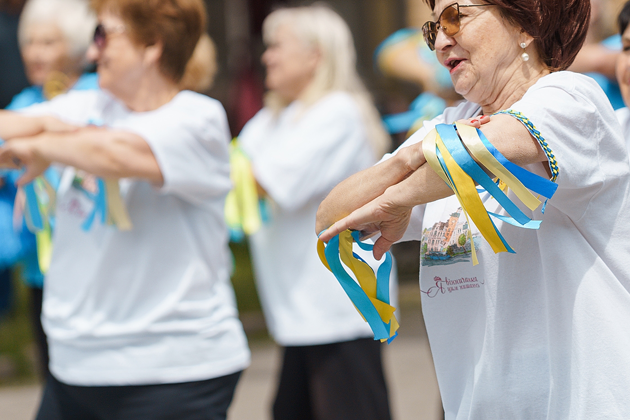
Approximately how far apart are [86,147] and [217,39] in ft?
139

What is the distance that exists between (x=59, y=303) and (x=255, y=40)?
35648 millimetres

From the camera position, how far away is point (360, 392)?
36.7 feet

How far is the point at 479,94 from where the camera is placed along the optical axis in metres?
5.97

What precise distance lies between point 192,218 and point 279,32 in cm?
305

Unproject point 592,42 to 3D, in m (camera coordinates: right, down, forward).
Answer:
(0.97, -0.58, 11.83)

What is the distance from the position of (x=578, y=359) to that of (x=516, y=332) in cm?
14

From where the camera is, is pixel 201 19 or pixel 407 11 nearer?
pixel 201 19

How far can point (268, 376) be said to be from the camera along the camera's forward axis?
18.5 metres

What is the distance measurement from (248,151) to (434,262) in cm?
550

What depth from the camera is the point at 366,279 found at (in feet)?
19.7

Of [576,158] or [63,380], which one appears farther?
[63,380]

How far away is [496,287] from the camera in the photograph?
5992 mm

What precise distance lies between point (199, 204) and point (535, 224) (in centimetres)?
309

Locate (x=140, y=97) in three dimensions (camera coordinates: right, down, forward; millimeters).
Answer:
(-440, -285, 8641)

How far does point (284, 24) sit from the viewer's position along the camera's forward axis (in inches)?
452

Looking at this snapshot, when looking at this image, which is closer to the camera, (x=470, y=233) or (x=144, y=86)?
(x=470, y=233)

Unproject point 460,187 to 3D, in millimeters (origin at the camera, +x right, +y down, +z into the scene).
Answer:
(228, -34, 5324)

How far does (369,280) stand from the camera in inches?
237

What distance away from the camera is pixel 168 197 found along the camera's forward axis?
8.42m

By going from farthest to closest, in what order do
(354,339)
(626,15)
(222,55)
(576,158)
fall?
1. (222,55)
2. (354,339)
3. (626,15)
4. (576,158)

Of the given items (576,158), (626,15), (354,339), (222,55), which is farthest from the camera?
(222,55)

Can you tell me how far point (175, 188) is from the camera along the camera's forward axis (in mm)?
8219
